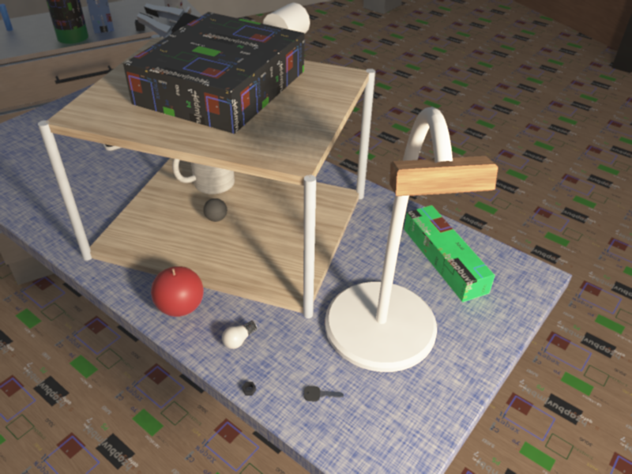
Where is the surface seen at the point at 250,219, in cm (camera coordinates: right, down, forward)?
(-11.1, -3.0, 100.7)

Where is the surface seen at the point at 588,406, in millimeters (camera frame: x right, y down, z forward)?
(757, 472, 1646)

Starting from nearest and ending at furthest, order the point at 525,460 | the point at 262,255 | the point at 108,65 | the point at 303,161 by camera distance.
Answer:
1. the point at 303,161
2. the point at 262,255
3. the point at 525,460
4. the point at 108,65

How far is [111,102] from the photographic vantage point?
83.0cm

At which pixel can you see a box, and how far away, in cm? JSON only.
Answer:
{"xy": [216, 70], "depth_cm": 77.2}

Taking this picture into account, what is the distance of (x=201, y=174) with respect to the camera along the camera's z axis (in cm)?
103.1

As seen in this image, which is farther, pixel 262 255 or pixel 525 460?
pixel 525 460

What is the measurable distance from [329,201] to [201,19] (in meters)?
0.364

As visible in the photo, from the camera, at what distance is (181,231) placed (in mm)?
981

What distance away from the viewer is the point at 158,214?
101.2 centimetres

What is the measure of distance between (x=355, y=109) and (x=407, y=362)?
2200 millimetres

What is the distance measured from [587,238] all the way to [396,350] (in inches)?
64.58

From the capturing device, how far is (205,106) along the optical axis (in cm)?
76.6

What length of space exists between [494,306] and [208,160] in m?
0.471

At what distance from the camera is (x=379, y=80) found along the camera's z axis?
307.3cm

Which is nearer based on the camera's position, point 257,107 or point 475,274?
point 257,107

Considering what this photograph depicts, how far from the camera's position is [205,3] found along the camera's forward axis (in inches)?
138.00

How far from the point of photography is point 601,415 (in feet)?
5.330
